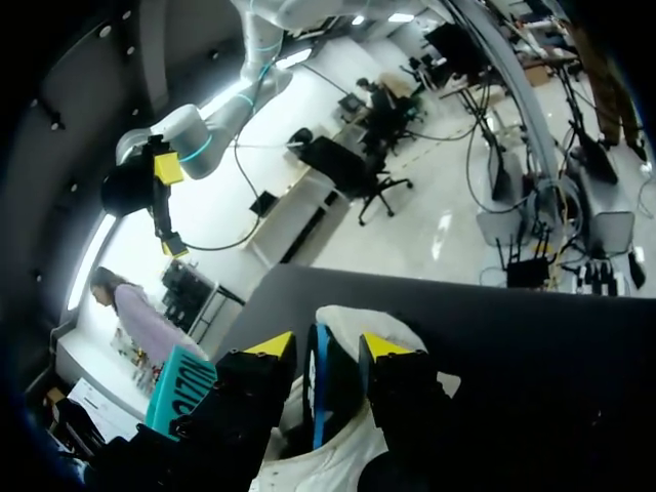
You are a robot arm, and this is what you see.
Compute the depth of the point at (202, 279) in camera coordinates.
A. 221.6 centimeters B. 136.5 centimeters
A
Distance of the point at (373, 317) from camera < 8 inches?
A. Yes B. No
A
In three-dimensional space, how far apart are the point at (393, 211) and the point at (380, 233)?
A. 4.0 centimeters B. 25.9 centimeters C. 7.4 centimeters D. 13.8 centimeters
B
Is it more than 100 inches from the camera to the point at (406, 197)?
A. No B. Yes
A
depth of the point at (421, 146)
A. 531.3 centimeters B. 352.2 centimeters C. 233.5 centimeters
C
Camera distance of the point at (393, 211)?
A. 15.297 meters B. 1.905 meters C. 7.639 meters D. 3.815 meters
B
